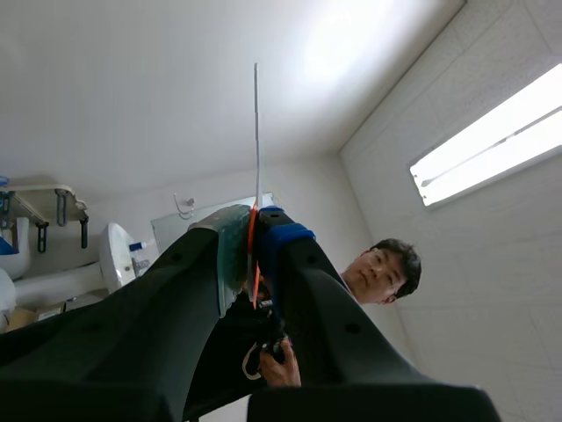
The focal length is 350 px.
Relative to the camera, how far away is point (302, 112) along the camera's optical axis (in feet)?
6.613

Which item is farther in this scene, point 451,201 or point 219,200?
point 219,200

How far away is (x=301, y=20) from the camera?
1.322 metres

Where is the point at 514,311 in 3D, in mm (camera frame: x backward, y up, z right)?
(-1657, -502, 1113)

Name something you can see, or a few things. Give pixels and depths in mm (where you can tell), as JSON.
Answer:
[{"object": "person", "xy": [386, 265]}, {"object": "ceiling light", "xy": [492, 141], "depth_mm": 1526}, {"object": "thin white disc", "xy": [256, 132]}]

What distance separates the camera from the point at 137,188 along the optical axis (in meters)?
2.304

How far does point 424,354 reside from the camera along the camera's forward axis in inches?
94.83

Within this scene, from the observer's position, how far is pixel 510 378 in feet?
5.819

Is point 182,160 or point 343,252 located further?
point 343,252

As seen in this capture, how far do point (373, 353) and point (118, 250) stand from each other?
226.2 cm

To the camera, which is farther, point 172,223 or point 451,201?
point 172,223

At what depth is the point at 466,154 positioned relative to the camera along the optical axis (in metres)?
1.667

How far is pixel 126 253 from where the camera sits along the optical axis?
2211 millimetres

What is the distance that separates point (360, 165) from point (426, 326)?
1.216 m

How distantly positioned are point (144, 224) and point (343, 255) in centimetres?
147.6

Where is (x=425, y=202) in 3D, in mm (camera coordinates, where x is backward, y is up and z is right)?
(-2019, 37, 820)

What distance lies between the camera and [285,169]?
2689 mm

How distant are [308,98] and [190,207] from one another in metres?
1.175
